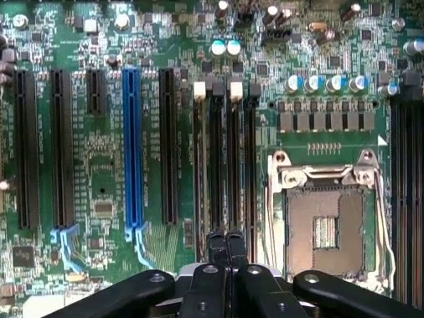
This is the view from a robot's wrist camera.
What is the distance between the camera and the motherboard seen at (108, 173), in centimeters? Roughly is fine.

The depth is 19 cm.

Need depth of the spot at (42, 59) from the camera. I need it in centimeters. Roughly is fine.

About 19 cm from the camera.

Estimate the camera's range to the spot at (101, 212). I need it in centimeters. Roughly is fine.

Depth: 19 cm.

What depth would a depth sensor at the camera report for the spot at (67, 192), in centimeters? Roughly is fine.

I'd say 19 cm.

Could you work out the distance between the spot at (249, 57) and the spot at (45, 32), in centimeters? Roughly is fine.

They're about 12 cm apart.

Is the spot at (249, 57) less than 10 cm away from where the picture was taken? Return a boolean.

false

So how far away from us is the spot at (184, 130) in this picture, in centimeters? Roughly is fine.

That's 20 cm.

